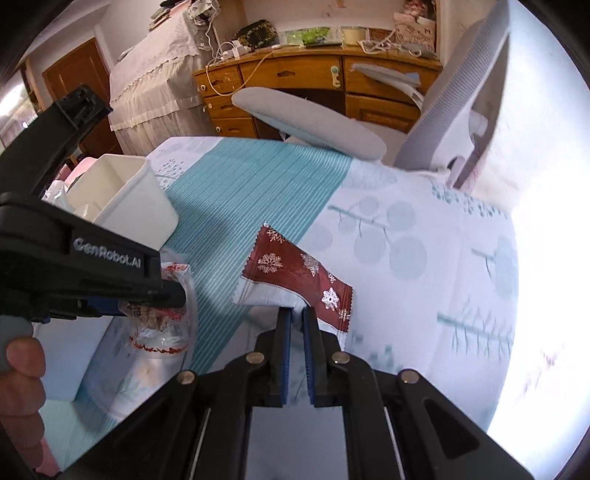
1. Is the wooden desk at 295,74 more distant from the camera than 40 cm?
Yep
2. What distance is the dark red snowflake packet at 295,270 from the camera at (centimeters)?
13.3 cm
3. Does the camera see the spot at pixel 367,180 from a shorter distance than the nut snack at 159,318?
Nope
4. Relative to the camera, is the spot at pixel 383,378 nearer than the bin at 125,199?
Yep
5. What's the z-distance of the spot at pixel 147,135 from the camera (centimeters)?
128.4 cm
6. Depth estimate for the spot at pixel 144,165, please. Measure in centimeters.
16.2 cm
